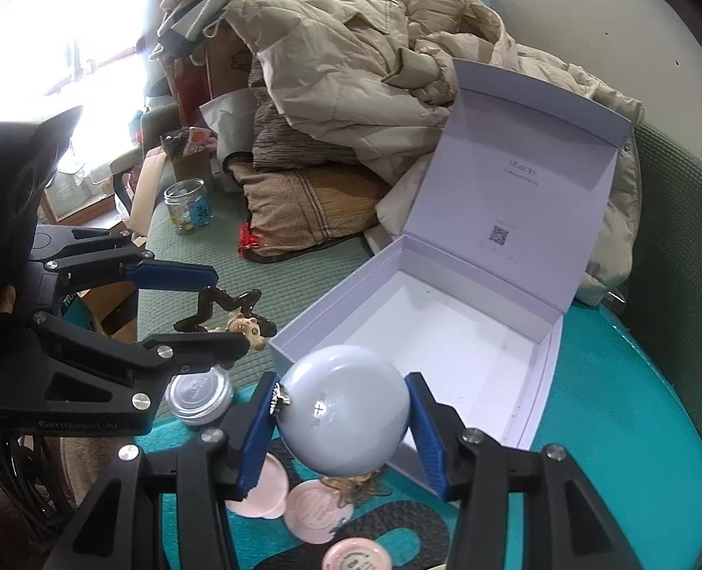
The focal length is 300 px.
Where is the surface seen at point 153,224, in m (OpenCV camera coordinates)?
(-0.421, -0.136, 0.523)

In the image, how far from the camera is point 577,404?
242 millimetres

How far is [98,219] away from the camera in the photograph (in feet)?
4.821

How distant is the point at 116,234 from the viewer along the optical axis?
143 mm

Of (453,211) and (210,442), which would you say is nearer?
(210,442)

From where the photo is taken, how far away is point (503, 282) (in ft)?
0.995

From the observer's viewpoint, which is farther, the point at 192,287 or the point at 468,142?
the point at 468,142

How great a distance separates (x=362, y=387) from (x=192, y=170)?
0.589 meters

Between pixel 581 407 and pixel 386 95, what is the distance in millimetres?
448

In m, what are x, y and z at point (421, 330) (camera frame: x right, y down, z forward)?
(0.078, 0.050, 0.318)

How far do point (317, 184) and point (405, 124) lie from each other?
0.516ft

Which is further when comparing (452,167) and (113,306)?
(113,306)

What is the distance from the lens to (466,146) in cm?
31.4

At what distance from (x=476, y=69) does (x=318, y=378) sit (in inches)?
14.47

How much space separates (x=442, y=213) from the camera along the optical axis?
0.335 meters

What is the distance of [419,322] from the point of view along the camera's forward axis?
32.7cm

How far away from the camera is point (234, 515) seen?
169 millimetres

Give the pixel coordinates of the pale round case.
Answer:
(344, 411)
